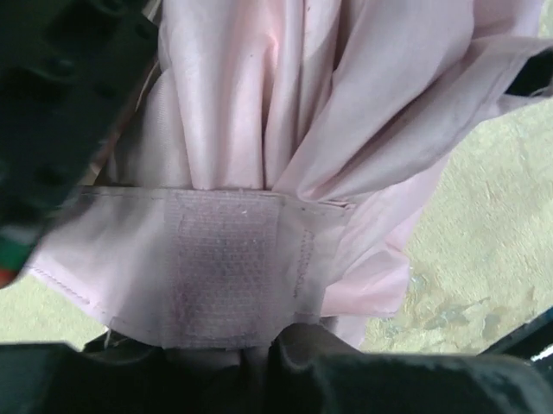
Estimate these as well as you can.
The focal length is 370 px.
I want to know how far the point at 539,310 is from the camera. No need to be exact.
18 cm
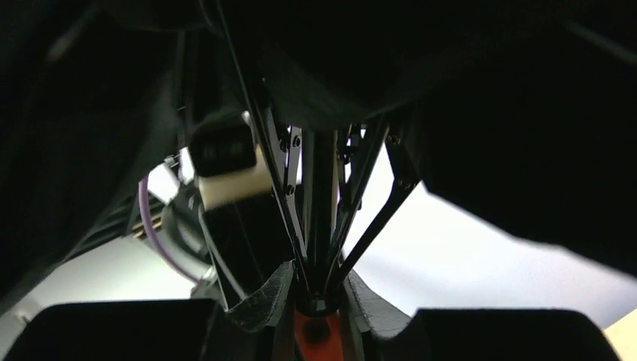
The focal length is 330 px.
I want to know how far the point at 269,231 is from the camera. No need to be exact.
21 cm
